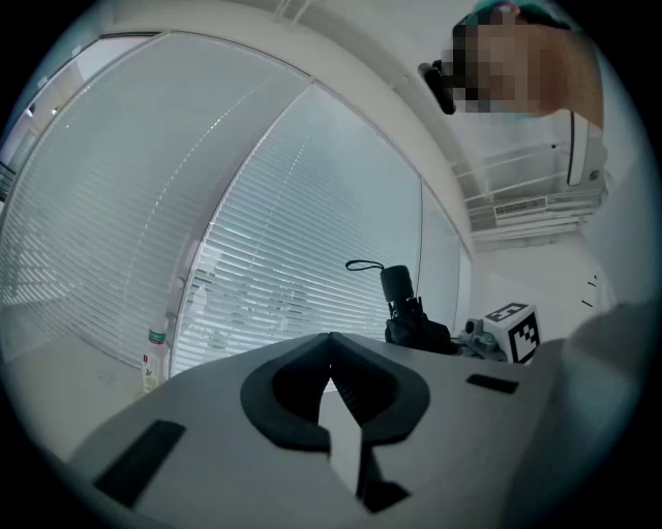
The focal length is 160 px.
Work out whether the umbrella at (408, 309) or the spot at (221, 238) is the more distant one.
Measured from the camera, the farther of the umbrella at (408, 309) and the spot at (221, 238) is the spot at (221, 238).
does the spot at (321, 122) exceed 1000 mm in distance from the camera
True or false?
false
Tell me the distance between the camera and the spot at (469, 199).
From where the picture was taken, the spot at (469, 199) is about 2120 mm away.
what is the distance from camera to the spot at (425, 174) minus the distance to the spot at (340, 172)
The distance from the camera to the spot at (425, 174) minus the distance to the spot at (340, 172) comes out to 550 mm.
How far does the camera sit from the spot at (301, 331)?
Looking through the camera, the spot at (301, 331) is about 500 mm away.
